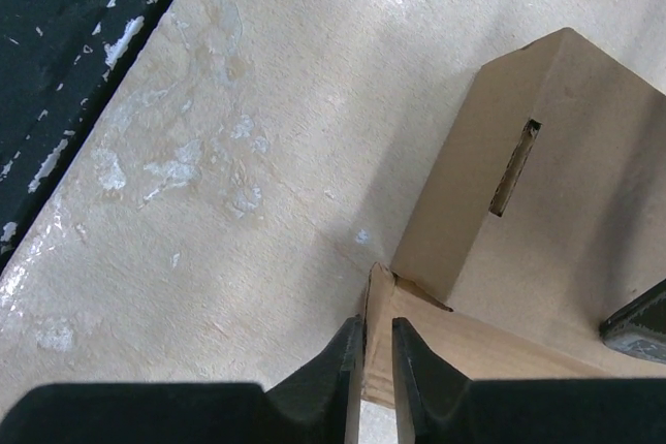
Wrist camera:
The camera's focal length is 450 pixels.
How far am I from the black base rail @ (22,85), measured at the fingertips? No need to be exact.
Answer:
I estimate 5 in.
